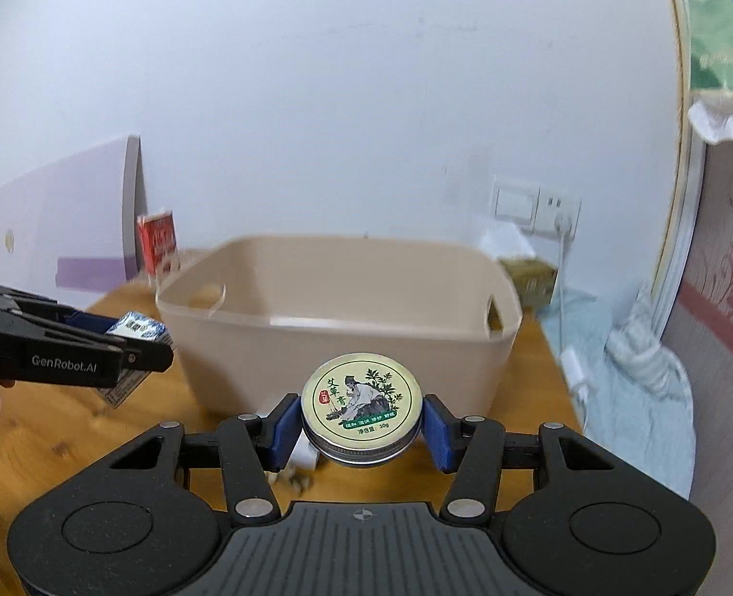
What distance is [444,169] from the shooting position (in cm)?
60.7

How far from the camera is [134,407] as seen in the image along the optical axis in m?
0.303

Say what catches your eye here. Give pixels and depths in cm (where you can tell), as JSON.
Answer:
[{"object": "round balm tin", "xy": [361, 400], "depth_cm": 13.2}, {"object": "tissue pack", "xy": [137, 328], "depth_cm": 19.9}, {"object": "small white box", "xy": [304, 456], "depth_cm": 25.1}, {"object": "tub", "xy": [337, 347]}, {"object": "wall socket", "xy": [539, 208], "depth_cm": 59.3}]

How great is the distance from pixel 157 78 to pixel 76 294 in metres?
0.628

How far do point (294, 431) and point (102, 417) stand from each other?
0.305 metres

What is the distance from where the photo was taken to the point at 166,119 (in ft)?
2.134

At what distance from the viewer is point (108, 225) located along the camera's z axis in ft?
2.274

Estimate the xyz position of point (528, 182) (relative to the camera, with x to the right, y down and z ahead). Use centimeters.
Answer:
(29.3, -21.4, 58.3)

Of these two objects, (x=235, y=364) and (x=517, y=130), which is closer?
(x=235, y=364)

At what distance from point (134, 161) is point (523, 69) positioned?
852 mm

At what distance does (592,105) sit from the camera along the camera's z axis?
0.488 m

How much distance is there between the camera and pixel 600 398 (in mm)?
415

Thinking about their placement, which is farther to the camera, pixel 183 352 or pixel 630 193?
pixel 630 193

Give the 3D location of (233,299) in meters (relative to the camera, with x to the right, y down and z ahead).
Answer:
(-0.157, 0.001, 0.407)

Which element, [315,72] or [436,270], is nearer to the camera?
[436,270]

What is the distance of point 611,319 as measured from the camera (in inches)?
21.08

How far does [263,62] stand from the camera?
57.2 centimetres

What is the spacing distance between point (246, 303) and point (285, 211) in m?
0.326
